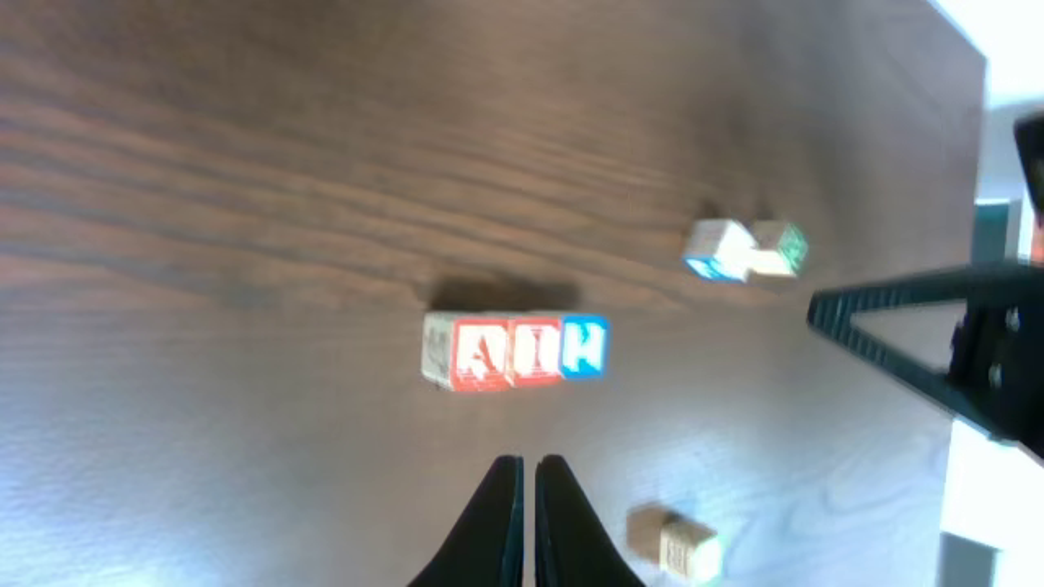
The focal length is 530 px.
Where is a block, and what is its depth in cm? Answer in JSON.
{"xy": [690, 543], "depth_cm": 35.4}
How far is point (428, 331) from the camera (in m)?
0.250
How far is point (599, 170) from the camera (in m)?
0.311
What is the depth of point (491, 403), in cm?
27.8
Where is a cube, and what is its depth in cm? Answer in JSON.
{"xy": [720, 247], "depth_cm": 34.0}
